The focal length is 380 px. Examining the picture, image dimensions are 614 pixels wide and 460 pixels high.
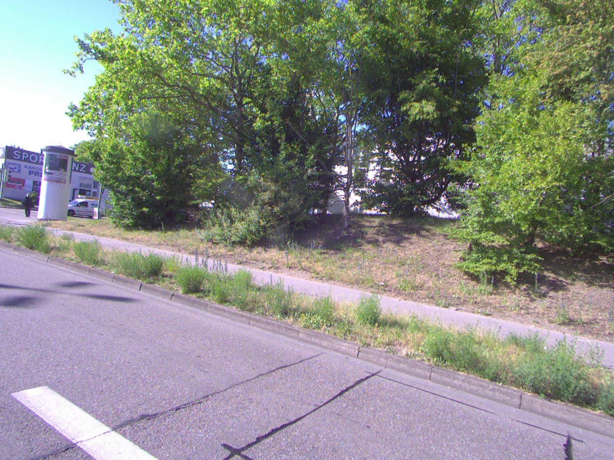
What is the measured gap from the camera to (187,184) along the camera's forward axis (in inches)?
708

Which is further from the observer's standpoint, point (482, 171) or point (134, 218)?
point (134, 218)

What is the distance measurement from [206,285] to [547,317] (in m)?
7.09

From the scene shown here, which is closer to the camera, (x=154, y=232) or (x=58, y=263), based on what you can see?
(x=58, y=263)

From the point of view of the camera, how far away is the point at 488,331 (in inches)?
229

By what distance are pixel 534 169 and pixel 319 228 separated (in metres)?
8.15

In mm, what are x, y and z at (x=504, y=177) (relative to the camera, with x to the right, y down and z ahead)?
(4873, -1243, 9172)

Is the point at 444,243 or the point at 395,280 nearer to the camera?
the point at 395,280

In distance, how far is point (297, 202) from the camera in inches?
531

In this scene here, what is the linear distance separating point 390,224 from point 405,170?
2436mm

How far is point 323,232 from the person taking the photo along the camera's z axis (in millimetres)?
14371

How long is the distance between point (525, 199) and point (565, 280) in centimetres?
251

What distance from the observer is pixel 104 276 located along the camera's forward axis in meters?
8.71

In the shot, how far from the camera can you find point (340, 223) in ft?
49.2

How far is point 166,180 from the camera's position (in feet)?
55.0

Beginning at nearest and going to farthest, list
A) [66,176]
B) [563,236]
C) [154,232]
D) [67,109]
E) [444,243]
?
[563,236] → [444,243] → [154,232] → [66,176] → [67,109]

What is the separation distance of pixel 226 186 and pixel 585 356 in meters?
12.2

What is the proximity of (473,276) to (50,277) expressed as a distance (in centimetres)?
1013

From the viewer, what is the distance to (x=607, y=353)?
6058mm

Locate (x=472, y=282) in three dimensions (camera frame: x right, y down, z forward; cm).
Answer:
(438, 133, 980)

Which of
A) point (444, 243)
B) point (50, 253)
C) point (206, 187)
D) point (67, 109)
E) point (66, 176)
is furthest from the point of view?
point (67, 109)

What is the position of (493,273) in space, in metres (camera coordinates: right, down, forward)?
(5.03, 1.14, 9.97)

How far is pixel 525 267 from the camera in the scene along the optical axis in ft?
33.2
